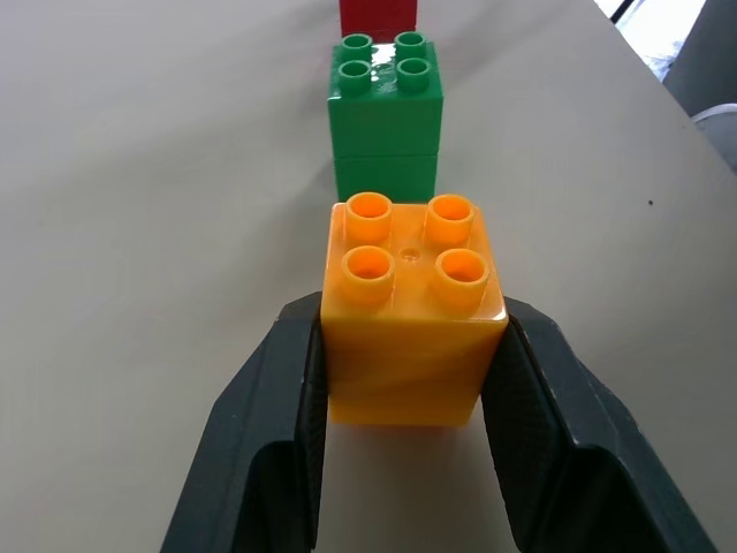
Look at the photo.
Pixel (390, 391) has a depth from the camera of 9.0 cm.
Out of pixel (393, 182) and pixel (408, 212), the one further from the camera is pixel (393, 182).
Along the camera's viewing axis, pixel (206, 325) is 12.2 cm out.
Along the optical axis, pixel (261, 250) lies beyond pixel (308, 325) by 6.3 cm.
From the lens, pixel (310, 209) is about 14.9 cm away.
